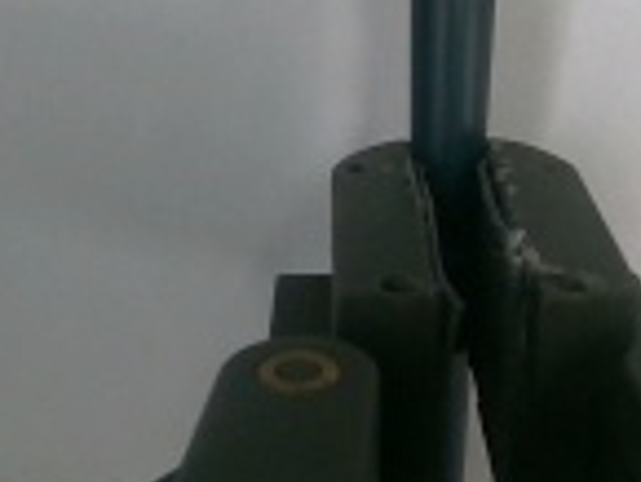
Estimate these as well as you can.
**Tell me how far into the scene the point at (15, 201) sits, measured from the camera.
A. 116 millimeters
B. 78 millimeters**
A.

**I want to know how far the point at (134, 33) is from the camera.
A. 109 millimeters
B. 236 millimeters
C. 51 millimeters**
A.

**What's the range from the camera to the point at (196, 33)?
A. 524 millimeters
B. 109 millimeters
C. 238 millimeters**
B.

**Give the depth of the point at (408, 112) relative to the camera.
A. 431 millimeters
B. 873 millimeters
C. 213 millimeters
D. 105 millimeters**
D.

